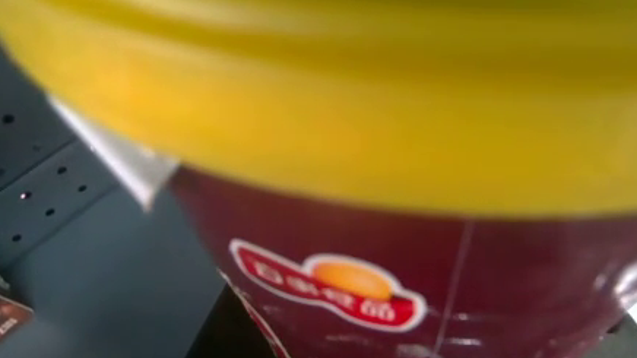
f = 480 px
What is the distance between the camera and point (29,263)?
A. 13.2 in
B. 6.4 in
A.
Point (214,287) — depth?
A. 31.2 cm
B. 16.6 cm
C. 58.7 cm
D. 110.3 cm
A.
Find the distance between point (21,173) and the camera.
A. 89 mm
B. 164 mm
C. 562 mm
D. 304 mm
D.
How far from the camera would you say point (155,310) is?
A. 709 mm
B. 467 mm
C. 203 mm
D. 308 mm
D.
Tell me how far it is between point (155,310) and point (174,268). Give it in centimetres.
2.9 cm.
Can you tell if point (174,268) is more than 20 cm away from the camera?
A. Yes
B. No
A.
